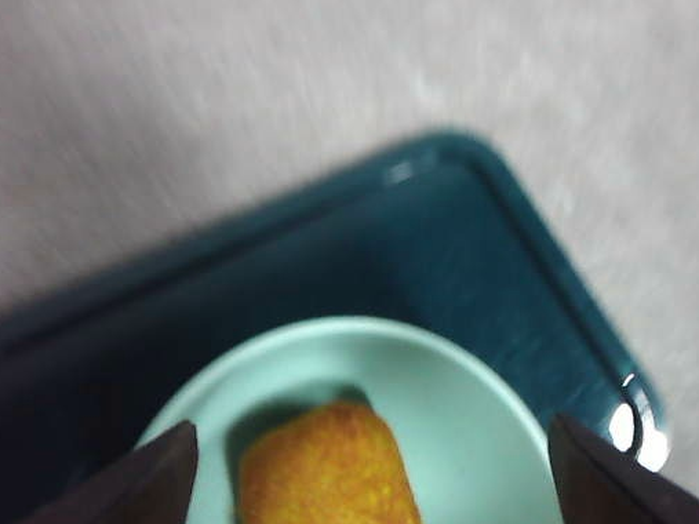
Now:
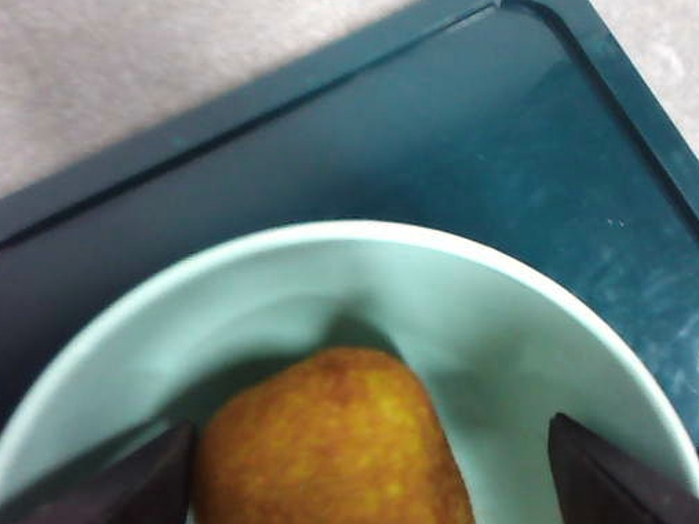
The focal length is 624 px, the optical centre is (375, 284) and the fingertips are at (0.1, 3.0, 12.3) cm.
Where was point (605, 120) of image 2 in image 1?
[515, 246]
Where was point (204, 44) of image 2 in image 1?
[225, 175]
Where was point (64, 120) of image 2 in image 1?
[114, 227]
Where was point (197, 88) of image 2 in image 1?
[218, 208]
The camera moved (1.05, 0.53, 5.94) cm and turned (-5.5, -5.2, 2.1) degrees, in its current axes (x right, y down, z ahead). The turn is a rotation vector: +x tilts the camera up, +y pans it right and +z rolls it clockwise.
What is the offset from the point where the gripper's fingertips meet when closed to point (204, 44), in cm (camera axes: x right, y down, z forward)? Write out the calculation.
Match in image 1: (225, 175)
Lens distortion: small
Corrected for the turn = (225, 175) rotated by (5.5, 5.2, -2.1) degrees = (276, 119)
Shift in y = 119 − 44 = 75 px
Pixels from centre = 119 − 284 = -165 px
Depth = (focal length × move down − pixels from centre × move ahead) / shift = (624 × 0.53 − (-165) × 5.94) / 75 = (330.72 − (-980.1)) / 75 = 1310.82 / 75 = 17.5 cm
Right of the camera = (x − centre x) × depth / focal length = (204 − 375) × 17.5 / 624 = -4.8 cm
Down from the camera = (y − centre y) × depth / focal length = (44 − 284) × 17.5 / 624 = -6.7 cm
From the fingertips = (right, down, depth) − fingertips = (-4.8, -6.7, 17.5) − (0.1, 3.0, 12.3) = (-4.9, -9.7, 5.2) cm
Between the fingers? no
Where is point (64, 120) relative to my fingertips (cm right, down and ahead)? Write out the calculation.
Match in image 1: (114, 227)
Lens distortion: small
Corrected for the turn = (114, 227) rotated by (5.5, 5.2, -2.1) degrees = (173, 177)
Shift in x = 173 − 64 = 109 px
Pixels from centre = 173 − 375 = -202 px
Depth = (focal length × move right − pixels from centre × move ahead) / shift = (624 × 1.05 − (-202) × 5.94) / 109 = (655.2 − (-1199.88)) / 109 = 1855.08 / 109 = 17.0 cm
Right of the camera = (x − centre x) × depth / focal length = (64 − 375) × 17.0 / 624 = -8.5 cm
Down from the camera = (y − centre y) × depth / focal length = (120 − 284) × 17.0 / 624 = -4.5 cm
From the fingertips = (right, down, depth) − fingertips = (-8.5, -4.5, 17.0) − (0.1, 3.0, 12.3) = (-8.6, -7.5, 4.7) cm
Between the fingers? no
